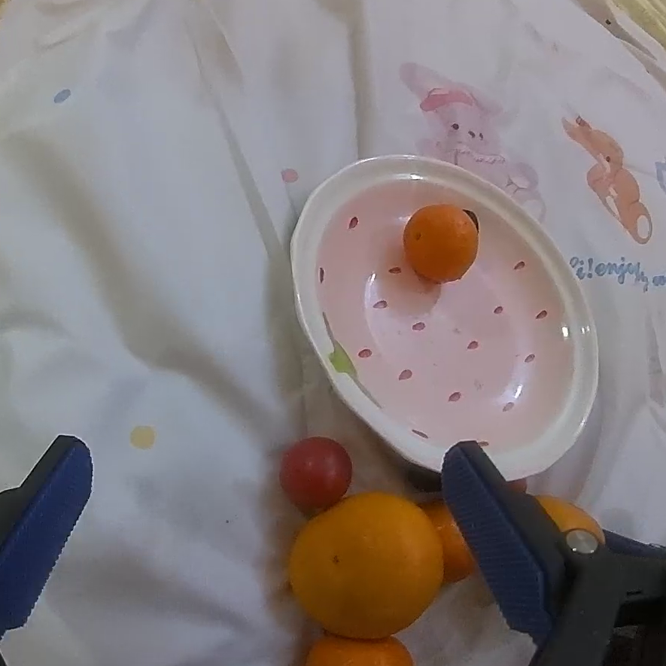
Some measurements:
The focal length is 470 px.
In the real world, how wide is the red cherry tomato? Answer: I'd estimate 0.030 metres.
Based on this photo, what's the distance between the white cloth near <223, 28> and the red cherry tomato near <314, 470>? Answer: 0.296 metres or so.
